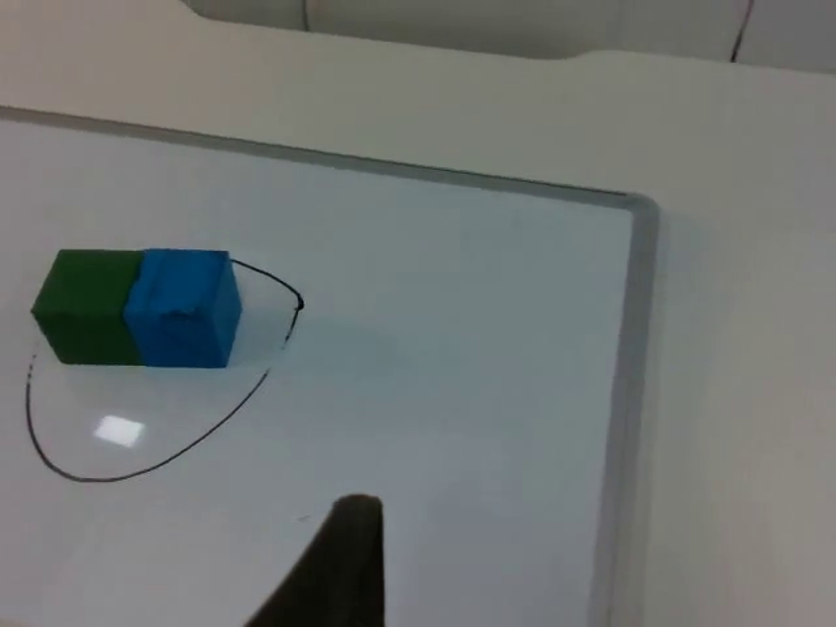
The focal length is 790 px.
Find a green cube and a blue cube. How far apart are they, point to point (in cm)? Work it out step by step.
Green cube: at (82, 297), depth ≈ 44.6 cm
Blue cube: at (180, 312), depth ≈ 43.8 cm
Difference across the image ≈ 5.7 cm
Depth difference = 44.6 - 43.8 = 0.8 cm
Total distance = sqrt(difference across the image^2 + depth difference^2) = sqrt(5.7^2 + 0.8^2) = 5.8 cm
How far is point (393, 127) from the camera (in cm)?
64.7
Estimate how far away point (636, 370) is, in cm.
47.8
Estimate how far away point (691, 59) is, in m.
0.71
